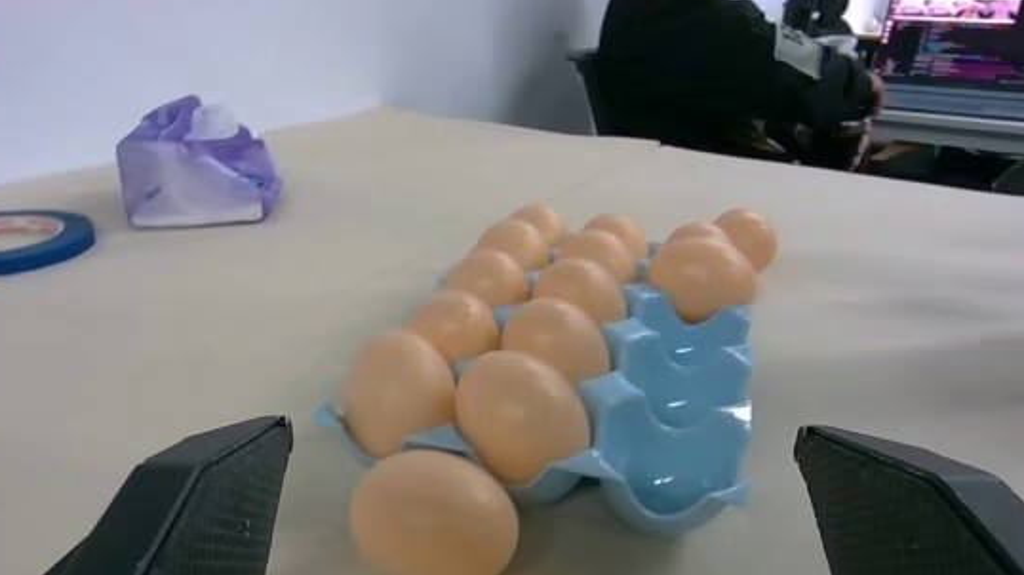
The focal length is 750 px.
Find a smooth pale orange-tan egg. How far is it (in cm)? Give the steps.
Pixel: (520, 414)
Edge pixels: (485, 354), (549, 465)
Apparent span = √((549 − 485)² + (465 − 354)²) = 128 px
Physical span ≈ 4.2 cm
Depth = focal length × physical span / apparent span = 750 × 4.2 / 128 = 24.6 cm
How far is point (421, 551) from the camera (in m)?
0.203
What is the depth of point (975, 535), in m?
0.067
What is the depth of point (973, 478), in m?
0.075
